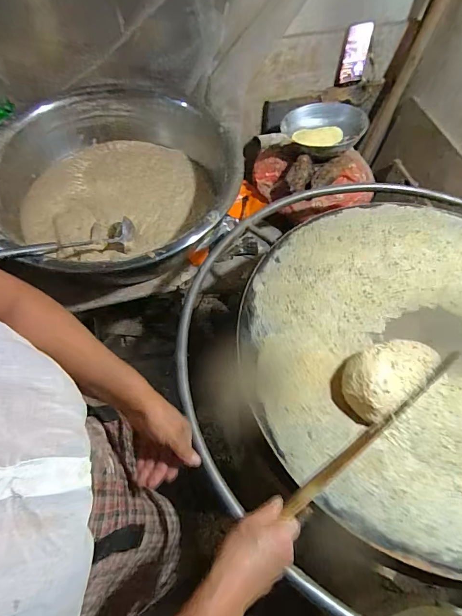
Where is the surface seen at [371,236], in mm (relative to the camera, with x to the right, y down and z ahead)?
(275, -136, 729)

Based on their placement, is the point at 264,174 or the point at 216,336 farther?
the point at 216,336

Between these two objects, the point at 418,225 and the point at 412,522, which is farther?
the point at 418,225

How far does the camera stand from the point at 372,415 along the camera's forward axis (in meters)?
0.52

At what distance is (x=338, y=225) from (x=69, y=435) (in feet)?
2.03

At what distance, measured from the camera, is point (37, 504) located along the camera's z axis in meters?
0.27

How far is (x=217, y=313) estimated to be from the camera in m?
1.63

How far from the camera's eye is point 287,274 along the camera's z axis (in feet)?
2.22

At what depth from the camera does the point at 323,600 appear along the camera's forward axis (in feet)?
1.44

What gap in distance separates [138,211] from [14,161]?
14.09 inches

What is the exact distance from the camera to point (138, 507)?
0.53 metres

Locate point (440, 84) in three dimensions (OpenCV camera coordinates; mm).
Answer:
(613, -648, 1112)

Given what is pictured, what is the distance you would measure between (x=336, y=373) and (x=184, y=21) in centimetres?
104.9

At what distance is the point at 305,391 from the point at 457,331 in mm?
282

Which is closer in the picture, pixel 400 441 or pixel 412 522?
pixel 412 522

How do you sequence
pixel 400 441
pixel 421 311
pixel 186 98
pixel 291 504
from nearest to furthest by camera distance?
pixel 291 504, pixel 400 441, pixel 421 311, pixel 186 98

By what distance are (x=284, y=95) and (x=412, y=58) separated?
38.3 cm

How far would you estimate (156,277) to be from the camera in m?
0.90

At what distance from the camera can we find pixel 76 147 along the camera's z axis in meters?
1.04

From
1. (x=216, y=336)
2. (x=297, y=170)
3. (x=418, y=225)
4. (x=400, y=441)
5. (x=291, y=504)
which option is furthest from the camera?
(x=216, y=336)

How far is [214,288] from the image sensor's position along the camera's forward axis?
3.004 feet

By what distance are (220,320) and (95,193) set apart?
2.561 feet

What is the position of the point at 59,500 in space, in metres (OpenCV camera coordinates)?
(-0.133, 0.151, 0.284)
